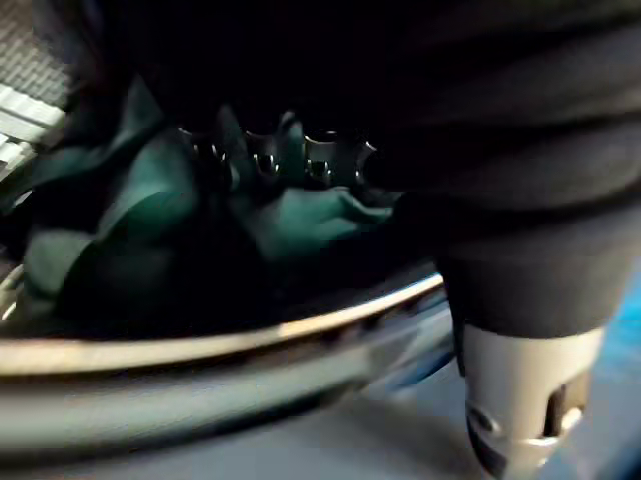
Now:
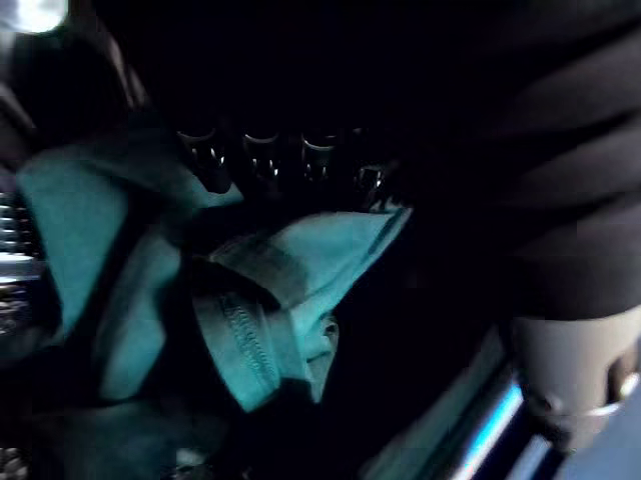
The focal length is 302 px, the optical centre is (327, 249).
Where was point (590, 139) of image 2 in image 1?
on the gripper
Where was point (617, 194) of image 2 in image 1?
on the gripper
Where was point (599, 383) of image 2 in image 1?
on the gripper
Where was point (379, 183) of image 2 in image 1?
on the gripper
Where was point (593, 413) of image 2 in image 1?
on the gripper
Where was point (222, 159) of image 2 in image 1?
on the gripper
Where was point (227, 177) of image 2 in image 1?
on the gripper
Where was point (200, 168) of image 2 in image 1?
on the gripper
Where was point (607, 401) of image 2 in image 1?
on the gripper
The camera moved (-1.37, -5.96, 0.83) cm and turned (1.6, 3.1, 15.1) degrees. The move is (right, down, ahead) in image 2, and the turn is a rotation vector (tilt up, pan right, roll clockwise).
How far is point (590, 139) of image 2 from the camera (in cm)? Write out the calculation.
Same point in image 1: it moves with the camera, so can't triangulate
Estimated depth ≈ 5.8 cm
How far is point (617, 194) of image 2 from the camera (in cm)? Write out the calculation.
Same point in image 1: it moves with the camera, so can't triangulate
Estimated depth ≈ 5.3 cm
